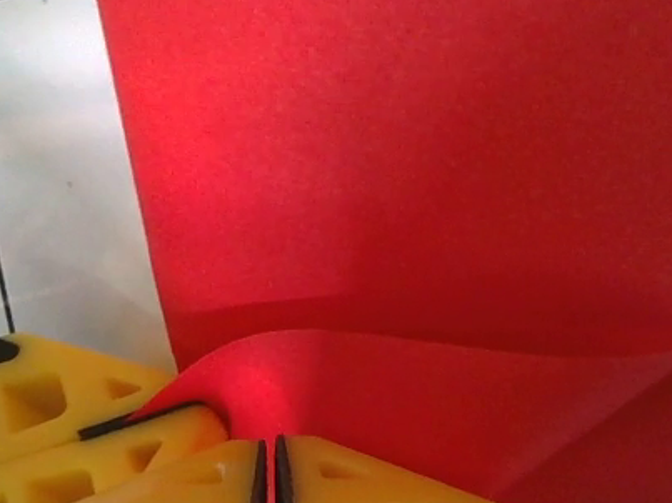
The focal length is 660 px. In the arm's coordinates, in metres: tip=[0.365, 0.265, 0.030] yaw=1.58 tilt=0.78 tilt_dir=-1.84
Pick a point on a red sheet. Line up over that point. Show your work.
Red sheet: pixel (452, 79)
Spot straight below the gripper: (332, 431)
Gap right in the image ~ 0.016 m
Gap up in the image ~ 0.054 m
Image right, in the arm's axes = (cos(yaw), sin(yaw)) = (cos(1.58), sin(1.58)) = (-0.009, 1.000)
Image up, in the arm's axes = (-sin(yaw), cos(yaw)) = (-1.000, -0.009)
Move = gap right * image right + gap up * image up = 0.016 * (-0.009, 1.000) + 0.054 * (-1.000, -0.009) = (-0.054, 0.016) m
New position = tip + move = (0.365, 0.265) + (-0.054, 0.016) = (0.311, 0.281) m
Distance to move = sqrt((-0.054)**2 + 0.016**2) = 0.056 m
Lined up before the move (within 0.02 m)? 0.056 >= 0.02, so no
